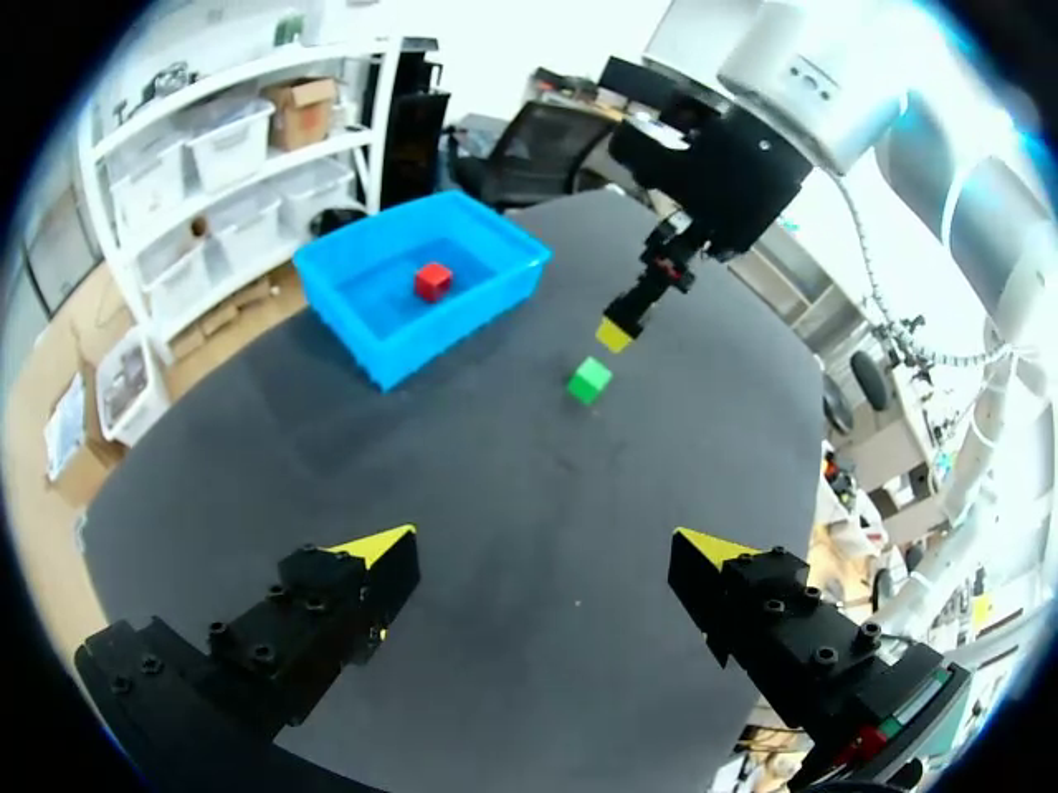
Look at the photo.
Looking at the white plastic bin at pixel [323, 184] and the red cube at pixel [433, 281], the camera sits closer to the red cube.
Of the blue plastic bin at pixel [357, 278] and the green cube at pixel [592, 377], the blue plastic bin is taller.
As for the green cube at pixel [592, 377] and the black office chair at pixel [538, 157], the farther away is the black office chair.
